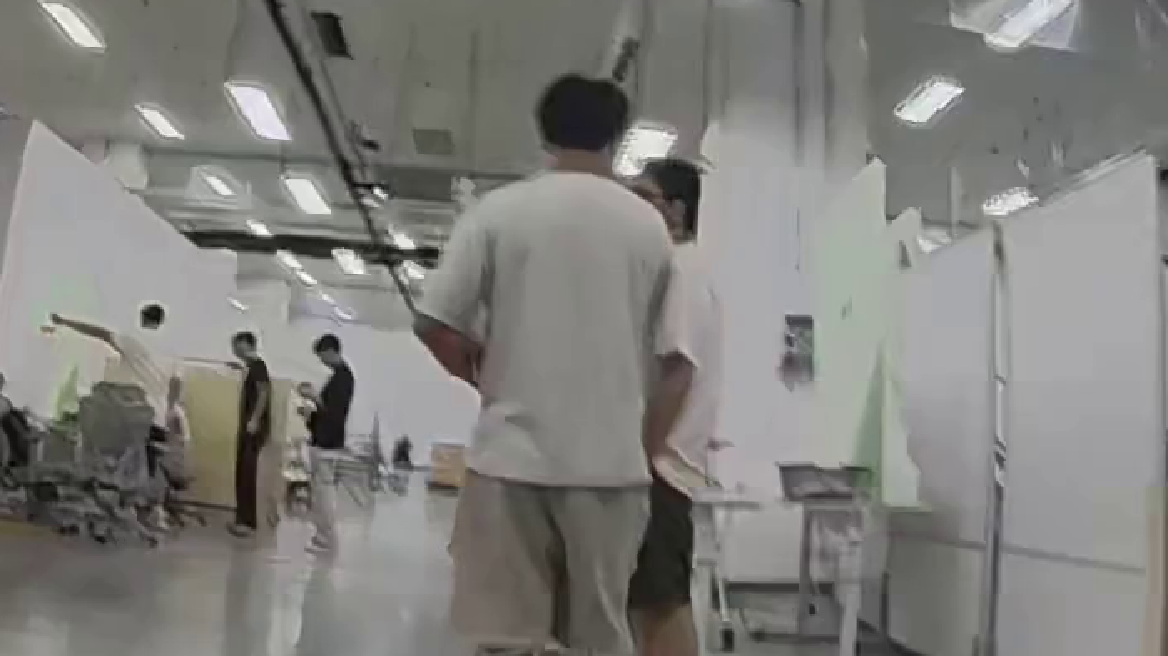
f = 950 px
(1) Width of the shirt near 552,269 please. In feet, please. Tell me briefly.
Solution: Around 1.7 ft across.
